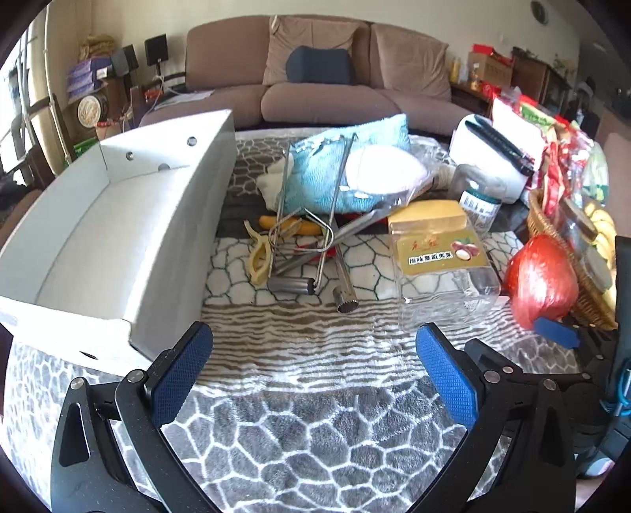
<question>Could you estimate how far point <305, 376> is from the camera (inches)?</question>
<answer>That's 7.2 in.</answer>
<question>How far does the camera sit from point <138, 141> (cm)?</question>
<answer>I'd say 34.8 cm.</answer>
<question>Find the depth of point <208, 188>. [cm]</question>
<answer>About 25.0 cm from the camera.</answer>
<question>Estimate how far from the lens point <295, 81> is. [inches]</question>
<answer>Roughly 42.6 in from the viewpoint.</answer>
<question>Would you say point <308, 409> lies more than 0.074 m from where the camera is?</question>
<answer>Yes</answer>
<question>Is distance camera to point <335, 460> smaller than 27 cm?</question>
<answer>Yes</answer>
